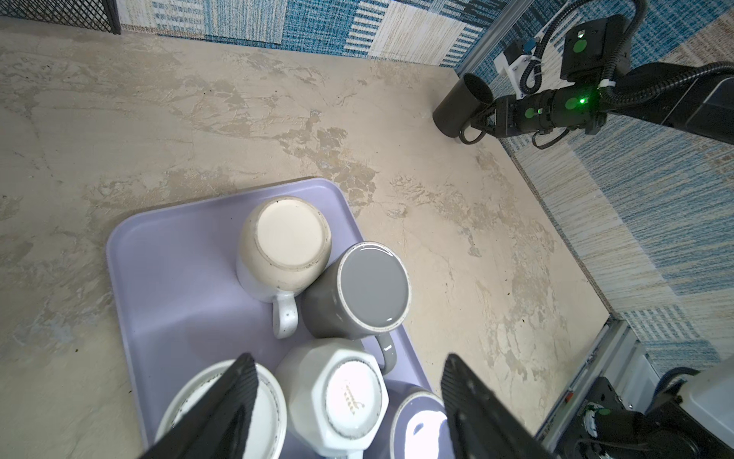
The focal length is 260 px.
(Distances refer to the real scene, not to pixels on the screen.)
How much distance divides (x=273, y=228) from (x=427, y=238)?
0.287m

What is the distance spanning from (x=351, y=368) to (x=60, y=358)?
9.48 inches

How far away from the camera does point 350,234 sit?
0.372m

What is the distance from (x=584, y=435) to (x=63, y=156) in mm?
764

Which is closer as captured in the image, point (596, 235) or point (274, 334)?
point (274, 334)

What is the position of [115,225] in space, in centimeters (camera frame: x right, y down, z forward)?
(-24.3, 0.4, 26.3)

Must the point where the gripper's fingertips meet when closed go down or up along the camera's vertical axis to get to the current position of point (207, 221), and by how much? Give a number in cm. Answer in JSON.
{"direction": "up", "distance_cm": 5.1}

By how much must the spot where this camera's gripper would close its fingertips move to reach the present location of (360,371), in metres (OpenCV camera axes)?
(0.007, 0.056, 0.101)

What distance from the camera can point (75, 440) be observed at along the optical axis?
19.9 cm

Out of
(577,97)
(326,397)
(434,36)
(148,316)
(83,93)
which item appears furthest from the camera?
(434,36)

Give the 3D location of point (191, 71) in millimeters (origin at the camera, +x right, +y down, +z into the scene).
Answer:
(-234, -204, 376)

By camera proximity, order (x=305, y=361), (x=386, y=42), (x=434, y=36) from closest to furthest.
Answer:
1. (x=305, y=361)
2. (x=386, y=42)
3. (x=434, y=36)

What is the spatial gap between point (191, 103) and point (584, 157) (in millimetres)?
797

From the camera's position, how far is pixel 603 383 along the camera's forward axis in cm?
46.0

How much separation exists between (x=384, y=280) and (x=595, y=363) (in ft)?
1.763

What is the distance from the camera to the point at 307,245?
0.237m

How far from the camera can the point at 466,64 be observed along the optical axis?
75.6 cm

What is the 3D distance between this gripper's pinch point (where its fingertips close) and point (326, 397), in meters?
0.107

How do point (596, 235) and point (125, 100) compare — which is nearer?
point (125, 100)

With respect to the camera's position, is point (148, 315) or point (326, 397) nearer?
point (326, 397)

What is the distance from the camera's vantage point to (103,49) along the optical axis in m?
0.335

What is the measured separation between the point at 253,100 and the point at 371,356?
14.94 inches

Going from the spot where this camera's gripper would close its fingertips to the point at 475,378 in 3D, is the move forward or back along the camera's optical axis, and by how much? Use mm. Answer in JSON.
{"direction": "back", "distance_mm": 17}

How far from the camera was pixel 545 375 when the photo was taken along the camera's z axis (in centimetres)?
42.3

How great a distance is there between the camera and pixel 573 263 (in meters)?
0.595

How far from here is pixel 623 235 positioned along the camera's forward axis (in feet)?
1.854

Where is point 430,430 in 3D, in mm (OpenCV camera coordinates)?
(68, 171, 225)
